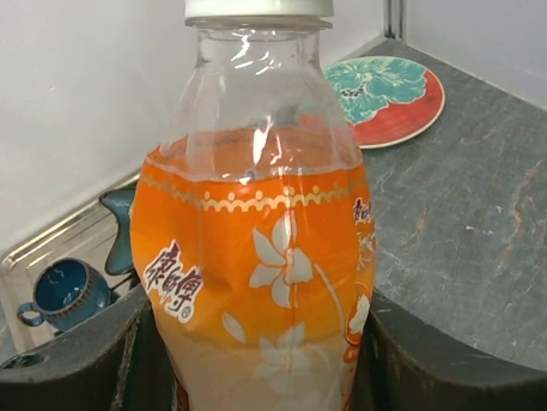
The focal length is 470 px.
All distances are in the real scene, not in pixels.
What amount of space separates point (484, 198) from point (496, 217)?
0.107ft

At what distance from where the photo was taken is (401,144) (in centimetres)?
68.8

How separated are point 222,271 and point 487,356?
0.048 m

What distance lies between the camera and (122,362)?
0.253 feet

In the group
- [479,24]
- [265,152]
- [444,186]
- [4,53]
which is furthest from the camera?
[479,24]

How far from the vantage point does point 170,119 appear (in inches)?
28.91

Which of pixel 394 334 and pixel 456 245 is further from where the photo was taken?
pixel 456 245

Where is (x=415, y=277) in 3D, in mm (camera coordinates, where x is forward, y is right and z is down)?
(548, 166, 84)

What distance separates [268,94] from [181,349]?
0.053m

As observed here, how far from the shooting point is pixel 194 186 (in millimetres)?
87

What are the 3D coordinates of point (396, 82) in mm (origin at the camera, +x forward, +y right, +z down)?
(758, 198, -198)

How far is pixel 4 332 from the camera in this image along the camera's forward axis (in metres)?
0.610

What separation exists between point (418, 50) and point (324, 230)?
82.2 cm

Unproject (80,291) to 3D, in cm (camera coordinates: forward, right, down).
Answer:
(58.9, -24.6, 11.0)

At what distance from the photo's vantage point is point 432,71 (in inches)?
30.77

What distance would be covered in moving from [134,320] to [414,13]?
882mm

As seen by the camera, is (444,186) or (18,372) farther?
(444,186)

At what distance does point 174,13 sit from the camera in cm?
64.7

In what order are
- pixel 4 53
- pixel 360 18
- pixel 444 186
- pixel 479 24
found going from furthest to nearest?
1. pixel 360 18
2. pixel 479 24
3. pixel 444 186
4. pixel 4 53

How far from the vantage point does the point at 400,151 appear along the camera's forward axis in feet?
2.230

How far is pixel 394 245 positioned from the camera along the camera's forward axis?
582 mm

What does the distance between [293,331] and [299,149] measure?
0.110ft

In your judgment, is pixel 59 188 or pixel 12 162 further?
pixel 59 188
